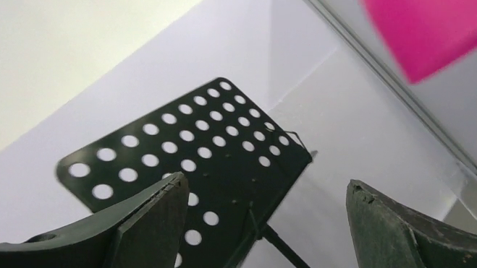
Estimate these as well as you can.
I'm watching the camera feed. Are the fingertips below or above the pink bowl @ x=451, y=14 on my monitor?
The fingertips appear below the pink bowl @ x=451, y=14 in the photo.
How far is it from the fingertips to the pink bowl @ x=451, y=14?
Distance from the fingertips to the pink bowl @ x=451, y=14: 11.5 cm.
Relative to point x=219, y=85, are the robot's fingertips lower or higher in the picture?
In the picture, the robot's fingertips appear lower than point x=219, y=85.
